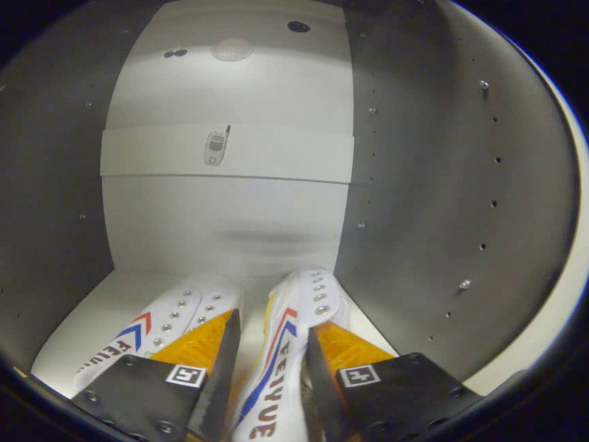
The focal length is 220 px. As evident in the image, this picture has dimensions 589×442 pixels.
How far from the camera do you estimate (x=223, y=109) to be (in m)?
0.226

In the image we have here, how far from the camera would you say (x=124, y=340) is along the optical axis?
0.098 meters

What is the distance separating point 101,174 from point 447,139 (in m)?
0.371

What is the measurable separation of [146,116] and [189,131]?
0.225ft

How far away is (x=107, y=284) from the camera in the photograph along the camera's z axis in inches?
7.82

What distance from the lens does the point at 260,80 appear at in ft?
0.738

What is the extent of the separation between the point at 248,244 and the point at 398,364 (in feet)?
0.771

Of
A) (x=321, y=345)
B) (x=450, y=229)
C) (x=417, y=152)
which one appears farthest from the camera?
(x=417, y=152)

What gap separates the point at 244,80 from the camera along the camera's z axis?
0.724ft

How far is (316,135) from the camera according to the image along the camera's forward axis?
0.258 metres

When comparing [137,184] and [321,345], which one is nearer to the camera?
[321,345]

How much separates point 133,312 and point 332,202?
0.278m

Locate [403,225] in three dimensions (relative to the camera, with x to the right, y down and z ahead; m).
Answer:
(0.096, 0.004, 0.181)

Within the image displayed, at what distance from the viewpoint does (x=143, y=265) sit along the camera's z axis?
251mm

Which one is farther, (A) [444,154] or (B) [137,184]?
(B) [137,184]

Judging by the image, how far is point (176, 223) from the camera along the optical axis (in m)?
0.247

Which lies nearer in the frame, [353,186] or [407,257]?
[407,257]

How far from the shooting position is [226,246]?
10.61 inches

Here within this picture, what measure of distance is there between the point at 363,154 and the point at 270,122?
119 mm

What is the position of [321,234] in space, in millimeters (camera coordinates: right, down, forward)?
(35, 21, 294)

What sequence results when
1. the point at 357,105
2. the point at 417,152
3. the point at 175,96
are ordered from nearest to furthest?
1. the point at 417,152
2. the point at 175,96
3. the point at 357,105

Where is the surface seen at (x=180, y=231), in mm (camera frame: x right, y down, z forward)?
(-141, 14, 252)

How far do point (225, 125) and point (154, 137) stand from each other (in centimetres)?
9.0
